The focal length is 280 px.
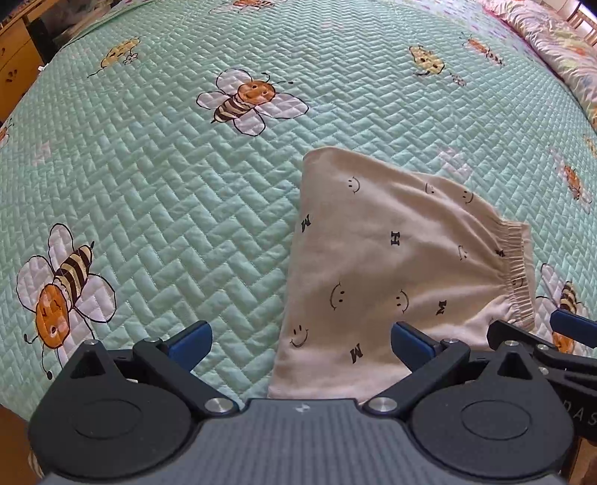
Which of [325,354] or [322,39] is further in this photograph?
[322,39]

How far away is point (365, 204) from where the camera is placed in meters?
0.219

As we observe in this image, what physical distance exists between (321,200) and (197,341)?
14.4cm

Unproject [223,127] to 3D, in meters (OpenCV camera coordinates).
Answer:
(-0.088, -0.145, 0.280)

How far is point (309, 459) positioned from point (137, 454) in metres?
0.036

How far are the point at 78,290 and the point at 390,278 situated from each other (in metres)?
0.290

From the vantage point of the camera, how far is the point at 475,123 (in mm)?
324

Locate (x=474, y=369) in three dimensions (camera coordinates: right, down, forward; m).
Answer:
(0.062, 0.040, 0.081)

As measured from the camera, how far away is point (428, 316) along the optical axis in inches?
8.12

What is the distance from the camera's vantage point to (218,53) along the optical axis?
1.116 ft

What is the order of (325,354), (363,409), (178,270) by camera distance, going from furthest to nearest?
(178,270)
(325,354)
(363,409)

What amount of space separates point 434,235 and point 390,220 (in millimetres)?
43

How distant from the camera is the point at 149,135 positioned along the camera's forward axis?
0.275 m

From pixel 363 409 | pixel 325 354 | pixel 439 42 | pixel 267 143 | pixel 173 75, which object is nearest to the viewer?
pixel 363 409

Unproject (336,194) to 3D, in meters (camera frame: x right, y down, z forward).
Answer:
(0.028, -0.051, 0.218)

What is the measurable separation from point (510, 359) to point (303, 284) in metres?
0.147

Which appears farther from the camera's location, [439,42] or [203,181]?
[439,42]

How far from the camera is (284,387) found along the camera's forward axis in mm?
185

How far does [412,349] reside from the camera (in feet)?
0.375

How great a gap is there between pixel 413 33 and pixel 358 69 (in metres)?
0.272

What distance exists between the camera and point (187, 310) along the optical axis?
0.215m

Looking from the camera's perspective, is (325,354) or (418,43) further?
(418,43)

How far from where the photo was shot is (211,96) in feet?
0.977
